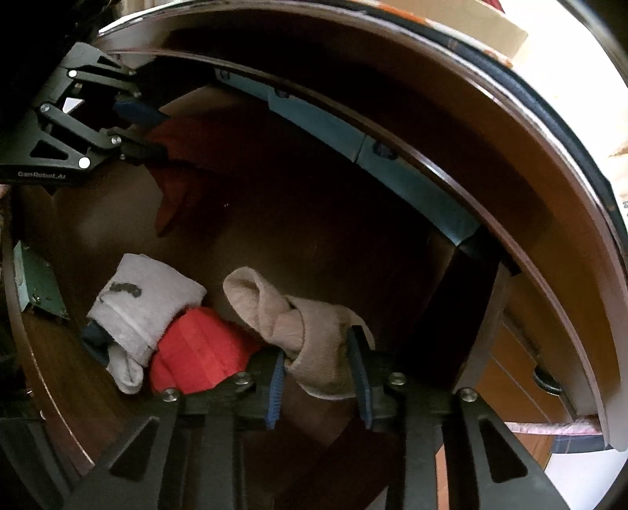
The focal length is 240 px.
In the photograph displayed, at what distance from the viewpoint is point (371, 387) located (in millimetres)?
73

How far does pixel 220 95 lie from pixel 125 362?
1.064 feet

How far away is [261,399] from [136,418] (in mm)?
43

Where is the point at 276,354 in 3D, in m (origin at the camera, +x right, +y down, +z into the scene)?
(-0.017, 0.035, 0.096)

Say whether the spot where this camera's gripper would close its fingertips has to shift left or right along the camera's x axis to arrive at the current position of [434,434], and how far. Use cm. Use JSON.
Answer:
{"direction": "right", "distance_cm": 3.0}

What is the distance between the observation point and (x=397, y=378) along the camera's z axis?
0.075 metres

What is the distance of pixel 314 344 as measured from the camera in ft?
0.342

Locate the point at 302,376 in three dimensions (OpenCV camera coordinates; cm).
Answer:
(-0.7, 5.0, 10.5)

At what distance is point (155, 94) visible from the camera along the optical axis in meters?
0.201

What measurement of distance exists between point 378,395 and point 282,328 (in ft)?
0.161

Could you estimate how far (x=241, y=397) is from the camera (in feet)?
0.228

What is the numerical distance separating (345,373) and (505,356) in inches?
7.90

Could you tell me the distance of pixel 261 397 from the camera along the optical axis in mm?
69

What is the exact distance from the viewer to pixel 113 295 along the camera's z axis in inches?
4.92

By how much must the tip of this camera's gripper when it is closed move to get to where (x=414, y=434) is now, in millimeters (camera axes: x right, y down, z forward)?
(25, 7, -80)

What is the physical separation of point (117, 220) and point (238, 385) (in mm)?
210

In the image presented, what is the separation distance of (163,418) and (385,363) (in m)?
0.080

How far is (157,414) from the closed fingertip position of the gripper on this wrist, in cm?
9.3

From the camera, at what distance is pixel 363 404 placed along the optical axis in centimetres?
7.0

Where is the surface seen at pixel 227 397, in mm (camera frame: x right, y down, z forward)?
(-29, 41, 66)

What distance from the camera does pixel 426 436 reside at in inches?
1.88
